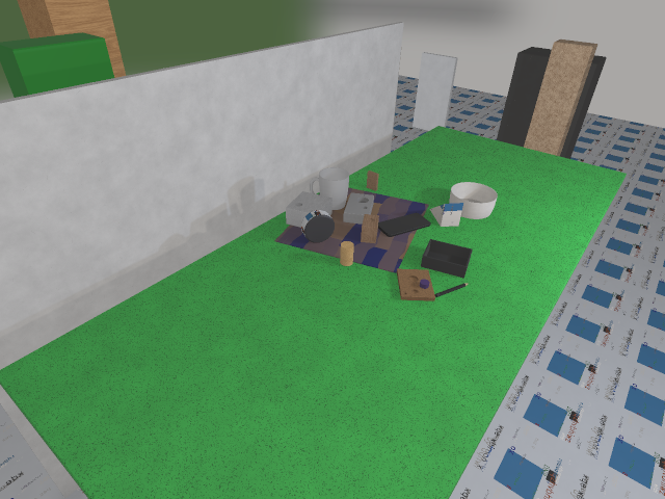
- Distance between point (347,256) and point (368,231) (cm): 12 cm
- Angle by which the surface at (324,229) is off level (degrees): 90 deg
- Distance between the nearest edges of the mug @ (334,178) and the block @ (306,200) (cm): 1 cm
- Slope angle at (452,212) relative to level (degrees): 90 deg
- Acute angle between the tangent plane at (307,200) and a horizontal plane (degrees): 1 deg
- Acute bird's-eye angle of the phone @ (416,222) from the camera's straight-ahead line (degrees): 62 deg
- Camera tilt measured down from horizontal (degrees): 35 deg
